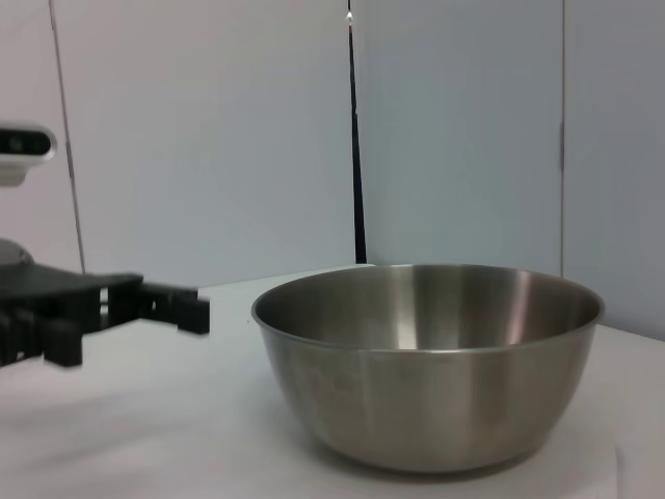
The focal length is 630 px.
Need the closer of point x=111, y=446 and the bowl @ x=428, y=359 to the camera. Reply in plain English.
The closer one is the bowl @ x=428, y=359.
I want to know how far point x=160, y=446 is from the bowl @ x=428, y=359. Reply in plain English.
Close to 22.6 cm.
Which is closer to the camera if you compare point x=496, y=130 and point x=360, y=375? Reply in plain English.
Point x=360, y=375 is the nearer one.
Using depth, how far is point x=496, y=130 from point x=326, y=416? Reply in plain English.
Roughly 47.6 cm in a straight line.
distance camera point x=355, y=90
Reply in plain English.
Estimated at 99.1 cm.
